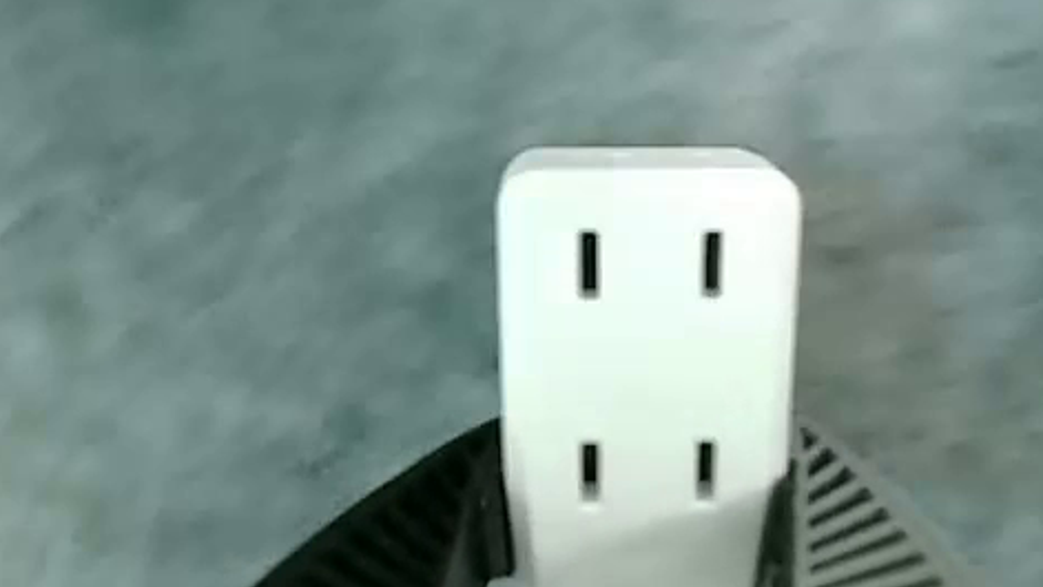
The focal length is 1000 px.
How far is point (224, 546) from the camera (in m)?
0.137
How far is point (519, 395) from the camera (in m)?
0.106
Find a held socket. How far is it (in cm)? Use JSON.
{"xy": [645, 326], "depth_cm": 10.2}
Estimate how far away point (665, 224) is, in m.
0.098
